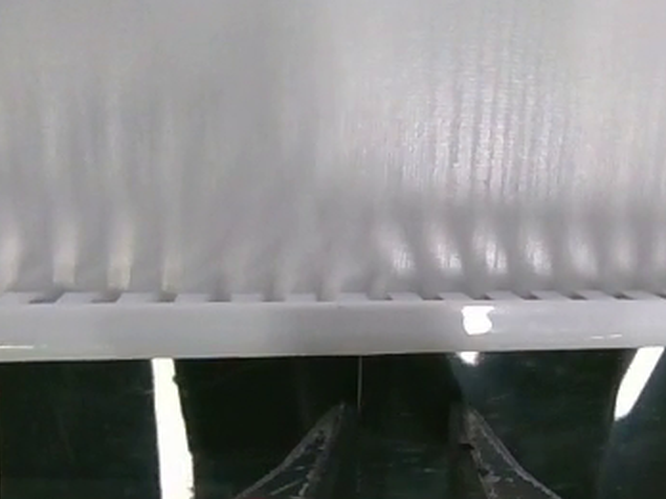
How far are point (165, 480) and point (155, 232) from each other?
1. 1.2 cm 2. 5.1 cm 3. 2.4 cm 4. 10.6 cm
2.

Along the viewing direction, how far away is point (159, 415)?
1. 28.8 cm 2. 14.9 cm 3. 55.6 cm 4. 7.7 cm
2.

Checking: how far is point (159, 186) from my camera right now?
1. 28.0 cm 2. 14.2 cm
2.

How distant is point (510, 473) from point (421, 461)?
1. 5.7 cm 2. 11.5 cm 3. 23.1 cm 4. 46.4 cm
1.

